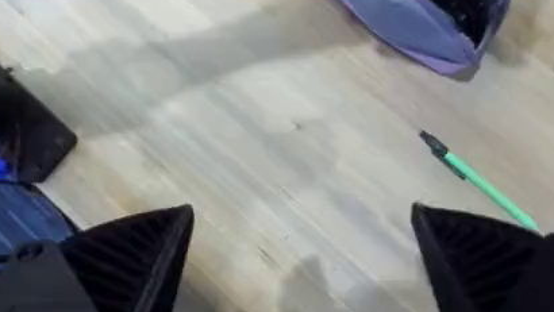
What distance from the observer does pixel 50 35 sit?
23.13 inches

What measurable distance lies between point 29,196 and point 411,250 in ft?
3.987

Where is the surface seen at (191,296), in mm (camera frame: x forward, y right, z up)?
(517, -90, -148)

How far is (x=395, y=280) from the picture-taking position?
489 mm

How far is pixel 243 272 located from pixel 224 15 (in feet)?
0.929

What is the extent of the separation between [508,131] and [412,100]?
101mm

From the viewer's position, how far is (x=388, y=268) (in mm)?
492

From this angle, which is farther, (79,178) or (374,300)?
(79,178)

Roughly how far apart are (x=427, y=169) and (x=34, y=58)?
460mm

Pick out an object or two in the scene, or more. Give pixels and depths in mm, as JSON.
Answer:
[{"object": "worktop", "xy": [196, 154], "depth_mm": 540}, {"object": "green pen", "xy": [480, 181], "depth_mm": 486}]

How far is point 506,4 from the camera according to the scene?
0.455m

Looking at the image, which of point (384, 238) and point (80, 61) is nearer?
point (384, 238)

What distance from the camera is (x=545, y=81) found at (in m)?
0.499

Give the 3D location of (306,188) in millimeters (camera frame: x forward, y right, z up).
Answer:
(517, 31, -34)

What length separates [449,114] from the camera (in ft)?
1.666

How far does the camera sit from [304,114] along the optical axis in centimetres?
53.0

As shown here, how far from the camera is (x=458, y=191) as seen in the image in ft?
1.621

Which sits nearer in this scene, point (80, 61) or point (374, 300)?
point (374, 300)
